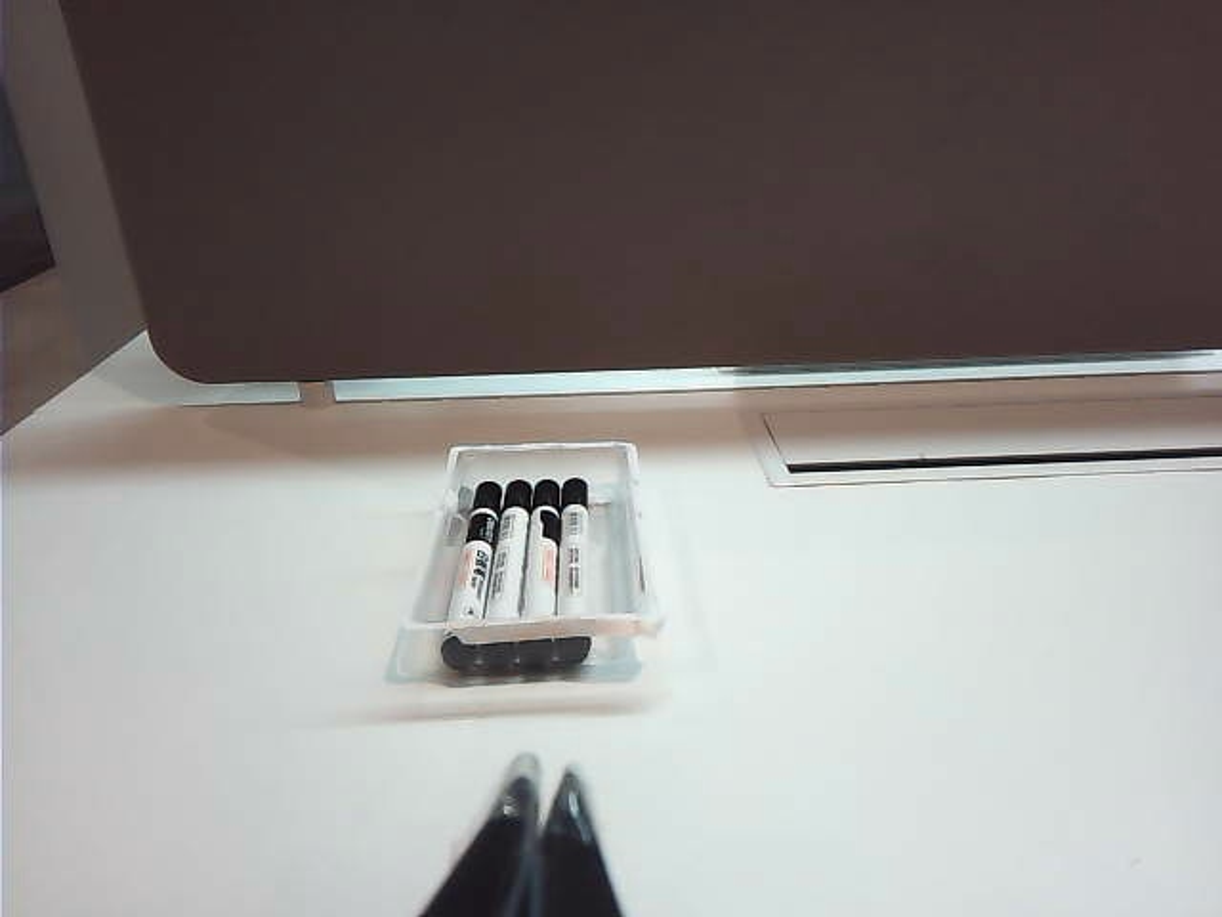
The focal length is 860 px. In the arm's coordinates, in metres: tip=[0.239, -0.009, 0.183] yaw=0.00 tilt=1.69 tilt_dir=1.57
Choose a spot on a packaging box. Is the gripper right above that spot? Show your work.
Packaging box: at (608, 554)
Spot straight below the gripper: below the picture
Gap right in the picture ≈ -0.008 m
Gap up in the picture ≈ 0.304 m
Picture right, in the arm's axes = (cos(yaw), sin(yaw)) = (cos(0.00), sin(0.00)) = (1.000, 0.000)
Picture up, in the arm's axes = (-sin(yaw), cos(yaw)) = (0.000, 1.000)
Move = gap right × picture right + gap up × picture up = -0.008 × (1.000, 0.000) + 0.304 × (0.000, 1.000) = (-0.008, 0.304) m
Target = tip + move = (0.239, -0.009) + (-0.008, 0.304) = (0.231, 0.295) m
Length of the move = √((-0.008)² + 0.304²) = 0.304 m
Lined up (within 0.02 m)? 0.304 ≥ 0.02, so no
